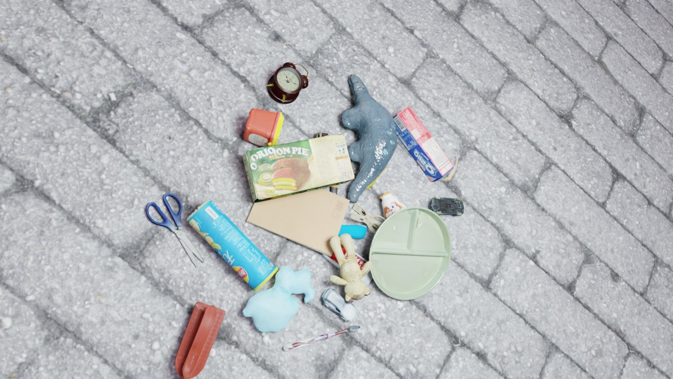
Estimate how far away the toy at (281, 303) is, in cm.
104.4
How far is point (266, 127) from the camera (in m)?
1.079
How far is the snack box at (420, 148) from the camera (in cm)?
129.4
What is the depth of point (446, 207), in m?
1.270
